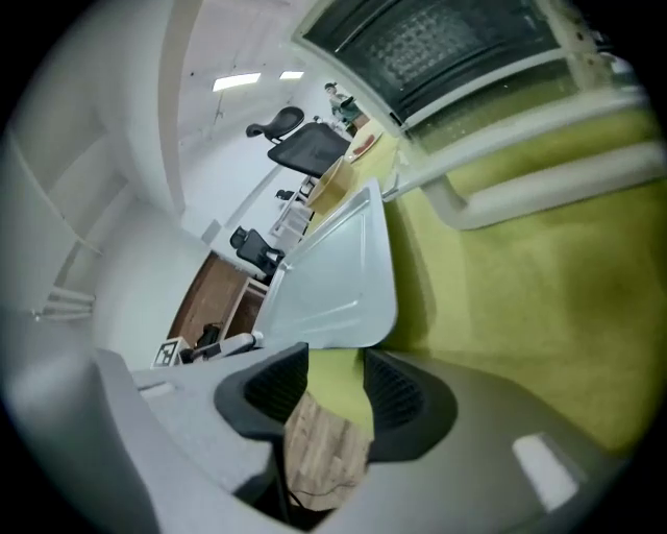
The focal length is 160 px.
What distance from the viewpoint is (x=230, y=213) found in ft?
8.06

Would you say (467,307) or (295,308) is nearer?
(467,307)

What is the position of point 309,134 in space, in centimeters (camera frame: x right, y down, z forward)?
(-13.9, -70.1, 66.1)

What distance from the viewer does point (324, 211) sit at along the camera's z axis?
36.8 cm

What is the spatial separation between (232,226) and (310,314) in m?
3.04

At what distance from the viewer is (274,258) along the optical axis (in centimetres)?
219.9

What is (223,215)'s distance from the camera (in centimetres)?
236.2

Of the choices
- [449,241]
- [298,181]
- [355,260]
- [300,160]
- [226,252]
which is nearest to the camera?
[449,241]

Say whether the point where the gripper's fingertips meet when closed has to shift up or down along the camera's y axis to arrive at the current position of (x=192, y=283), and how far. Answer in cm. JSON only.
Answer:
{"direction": "down", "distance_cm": 15.9}

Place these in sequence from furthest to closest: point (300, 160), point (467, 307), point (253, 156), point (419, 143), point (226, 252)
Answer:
point (253, 156) > point (226, 252) > point (300, 160) > point (419, 143) > point (467, 307)

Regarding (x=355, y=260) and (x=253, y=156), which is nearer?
(x=355, y=260)

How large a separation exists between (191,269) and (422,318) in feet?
9.53

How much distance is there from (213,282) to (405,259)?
9.569 feet

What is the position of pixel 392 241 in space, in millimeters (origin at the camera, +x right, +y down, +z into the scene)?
(55, -27, 147)

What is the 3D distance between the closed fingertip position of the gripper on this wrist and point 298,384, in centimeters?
3.4

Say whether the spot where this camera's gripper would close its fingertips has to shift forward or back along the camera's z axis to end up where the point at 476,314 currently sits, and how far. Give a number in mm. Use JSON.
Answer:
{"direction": "back", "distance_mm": 39}

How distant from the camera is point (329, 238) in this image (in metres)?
0.26

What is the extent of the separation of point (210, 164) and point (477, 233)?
3.84 m

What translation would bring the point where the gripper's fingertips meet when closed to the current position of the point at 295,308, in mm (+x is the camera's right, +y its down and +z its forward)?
(-46, -2, 93)

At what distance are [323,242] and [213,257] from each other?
111.46 inches

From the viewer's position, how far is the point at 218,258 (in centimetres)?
229.7

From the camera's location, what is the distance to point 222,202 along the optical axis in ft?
7.74

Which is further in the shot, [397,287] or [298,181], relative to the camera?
[298,181]

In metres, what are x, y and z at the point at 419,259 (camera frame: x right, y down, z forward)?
(0.065, -0.008, 0.114)

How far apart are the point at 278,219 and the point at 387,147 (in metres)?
2.45

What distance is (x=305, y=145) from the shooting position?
1.995 ft

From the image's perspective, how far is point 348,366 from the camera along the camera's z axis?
0.12m
